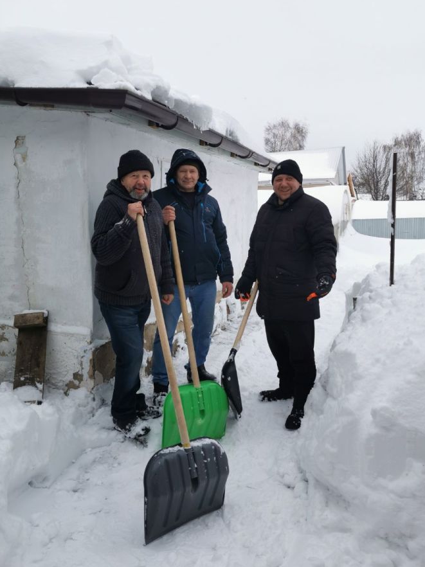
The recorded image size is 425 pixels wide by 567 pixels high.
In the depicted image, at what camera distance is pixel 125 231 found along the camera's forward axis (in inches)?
99.6

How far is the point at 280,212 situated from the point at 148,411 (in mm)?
1772

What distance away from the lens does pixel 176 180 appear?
10.9ft

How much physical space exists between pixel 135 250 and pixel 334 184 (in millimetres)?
20904

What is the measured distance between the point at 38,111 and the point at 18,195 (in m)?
0.63

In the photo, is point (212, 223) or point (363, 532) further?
point (212, 223)

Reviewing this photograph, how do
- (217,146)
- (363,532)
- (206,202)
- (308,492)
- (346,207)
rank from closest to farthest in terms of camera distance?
(363,532), (308,492), (206,202), (217,146), (346,207)

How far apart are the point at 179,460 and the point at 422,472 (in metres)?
1.15

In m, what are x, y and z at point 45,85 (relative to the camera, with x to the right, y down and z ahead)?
(-1.06, -1.26, 2.67)

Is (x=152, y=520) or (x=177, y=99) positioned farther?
(x=177, y=99)

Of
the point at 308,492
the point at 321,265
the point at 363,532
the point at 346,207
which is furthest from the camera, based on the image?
the point at 346,207

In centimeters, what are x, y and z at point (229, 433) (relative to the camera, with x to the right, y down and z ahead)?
(12, 108, 311)

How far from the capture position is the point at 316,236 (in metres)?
2.97

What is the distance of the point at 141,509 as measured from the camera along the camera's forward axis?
238 cm

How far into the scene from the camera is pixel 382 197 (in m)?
35.7

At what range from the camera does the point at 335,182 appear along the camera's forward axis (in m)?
23.1

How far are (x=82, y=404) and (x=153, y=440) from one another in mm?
628

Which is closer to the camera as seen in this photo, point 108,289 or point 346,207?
point 108,289

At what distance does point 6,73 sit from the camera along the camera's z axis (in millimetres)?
2728

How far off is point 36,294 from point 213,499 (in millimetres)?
2020

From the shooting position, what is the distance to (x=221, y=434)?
119 inches

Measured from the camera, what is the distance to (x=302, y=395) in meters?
3.15

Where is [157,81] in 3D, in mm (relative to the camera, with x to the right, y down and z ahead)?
(-407, -1490, 3109)
